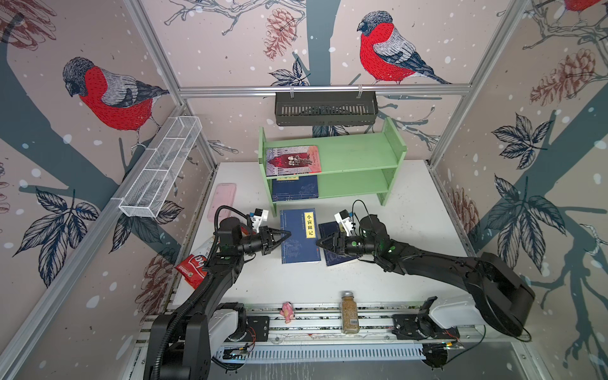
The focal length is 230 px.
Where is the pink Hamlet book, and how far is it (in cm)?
(281, 160), 84.2 cm
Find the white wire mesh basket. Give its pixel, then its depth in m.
(157, 171), 0.776 m
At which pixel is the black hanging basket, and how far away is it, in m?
(311, 108), 1.076 m
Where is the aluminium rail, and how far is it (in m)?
(313, 325), 0.764 m
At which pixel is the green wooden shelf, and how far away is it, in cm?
(359, 163), 86.1 cm
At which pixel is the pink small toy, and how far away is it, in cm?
(287, 311), 75.9 cm
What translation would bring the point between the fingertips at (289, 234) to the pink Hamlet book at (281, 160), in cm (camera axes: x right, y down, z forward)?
-3.7, -25.6, 7.0
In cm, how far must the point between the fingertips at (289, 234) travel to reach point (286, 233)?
1.6
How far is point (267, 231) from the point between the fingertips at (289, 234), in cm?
8.8
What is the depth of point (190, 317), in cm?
43.2
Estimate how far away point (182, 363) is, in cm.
39.7
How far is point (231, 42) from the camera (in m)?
0.82
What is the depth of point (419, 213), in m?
1.03
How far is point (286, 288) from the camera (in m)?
0.82
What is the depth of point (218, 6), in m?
0.75
